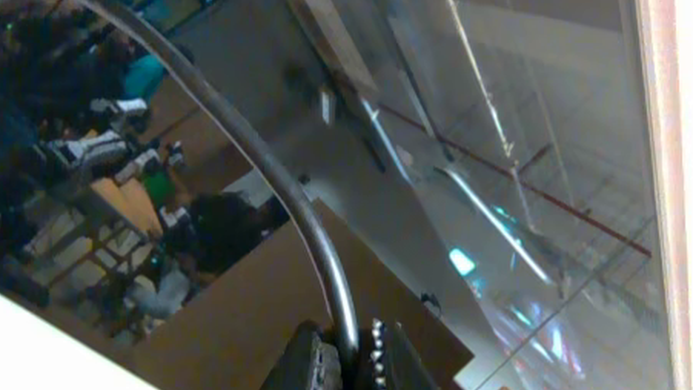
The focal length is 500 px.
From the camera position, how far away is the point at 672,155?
987mm

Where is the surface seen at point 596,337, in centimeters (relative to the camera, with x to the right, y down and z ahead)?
(164.0, 92.9, 327.9)

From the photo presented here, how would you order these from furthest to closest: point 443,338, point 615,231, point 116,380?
point 615,231 → point 443,338 → point 116,380

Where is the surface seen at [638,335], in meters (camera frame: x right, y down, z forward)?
(1.848, 0.888, 3.161)

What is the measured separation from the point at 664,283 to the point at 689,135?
0.542 meters

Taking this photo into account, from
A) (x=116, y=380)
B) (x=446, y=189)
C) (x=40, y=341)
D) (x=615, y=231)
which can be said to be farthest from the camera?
(x=446, y=189)

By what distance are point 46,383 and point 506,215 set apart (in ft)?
10.634

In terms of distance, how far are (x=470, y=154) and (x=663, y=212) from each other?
89.87 inches

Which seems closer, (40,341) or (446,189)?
(40,341)

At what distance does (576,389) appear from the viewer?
10.965 feet

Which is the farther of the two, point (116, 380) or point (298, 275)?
point (298, 275)

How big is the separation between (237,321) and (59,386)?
95.5cm

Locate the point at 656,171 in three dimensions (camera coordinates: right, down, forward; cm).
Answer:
(65.3, -5.0, 103.6)

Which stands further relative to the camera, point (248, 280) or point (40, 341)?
point (248, 280)

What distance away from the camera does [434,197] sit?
3514 millimetres

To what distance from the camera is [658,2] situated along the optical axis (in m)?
0.769

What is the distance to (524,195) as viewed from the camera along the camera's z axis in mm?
3264

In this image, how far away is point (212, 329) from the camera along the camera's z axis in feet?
4.899

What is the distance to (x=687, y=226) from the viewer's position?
112.7 cm

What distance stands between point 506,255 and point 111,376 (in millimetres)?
3319

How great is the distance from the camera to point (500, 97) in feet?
9.324

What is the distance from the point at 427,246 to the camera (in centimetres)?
382.9

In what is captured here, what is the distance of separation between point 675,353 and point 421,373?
1890mm
